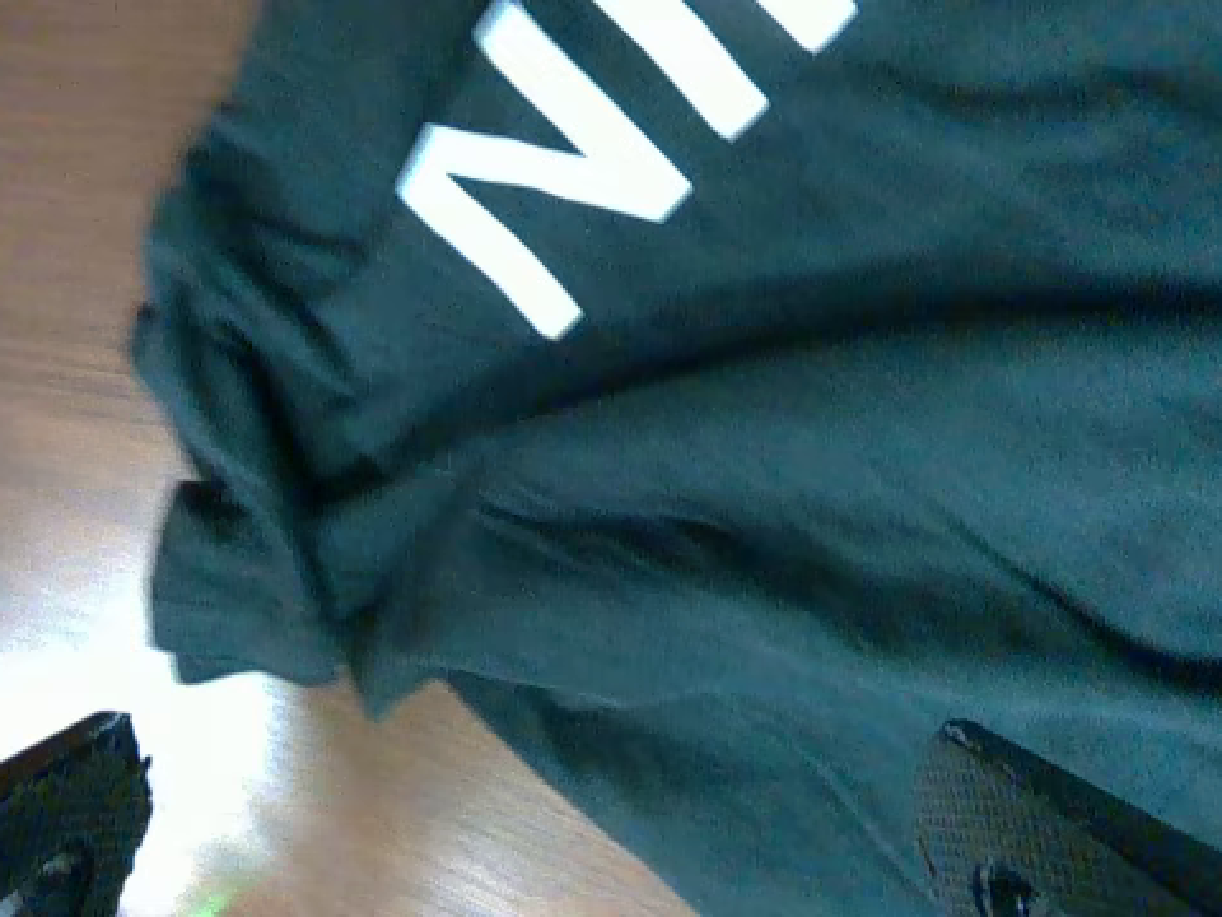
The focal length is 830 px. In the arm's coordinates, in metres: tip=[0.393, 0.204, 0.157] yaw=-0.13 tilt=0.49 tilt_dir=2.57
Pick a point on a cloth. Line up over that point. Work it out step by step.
Cloth: at (754, 396)
Where the gripper would land: (776, 462)
Offset right in the picture ~ -0.008 m
Offset up in the picture ~ 0.019 m
Picture right, in the arm's axes = (cos(yaw), sin(yaw)) = (cos(-0.13), sin(-0.13)) = (0.992, -0.130)
Picture up, in the arm's axes = (-sin(yaw), cos(yaw)) = (0.130, 0.992)
Move = offset right * picture right + offset up * picture up = -0.008 * (0.992, -0.130) + 0.019 * (0.130, 0.992) = (-0.005, 0.020) m
Target = tip + move = (0.393, 0.204) + (-0.005, 0.020) = (0.388, 0.224) m
Distance to move = sqrt((-0.005)**2 + 0.020**2) = 0.021 m
Lined up before moving (within 0.02 m)? 0.021 >= 0.02, so no
